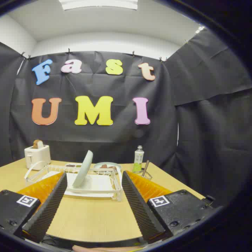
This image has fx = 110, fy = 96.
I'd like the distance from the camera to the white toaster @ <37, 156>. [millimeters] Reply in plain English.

The distance between the lens and the white toaster @ <37, 156> is 512 mm.

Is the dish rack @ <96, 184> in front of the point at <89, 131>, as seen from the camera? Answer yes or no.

Yes.

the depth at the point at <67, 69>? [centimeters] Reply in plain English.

From the viewpoint of this photo, the point at <67, 69> is 91.8 cm away.

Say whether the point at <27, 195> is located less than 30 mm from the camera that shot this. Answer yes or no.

No.

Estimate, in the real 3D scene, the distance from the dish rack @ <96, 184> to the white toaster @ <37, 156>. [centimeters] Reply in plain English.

The dish rack @ <96, 184> and the white toaster @ <37, 156> sit about 41.8 cm from each other.

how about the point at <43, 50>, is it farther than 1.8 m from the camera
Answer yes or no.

No.

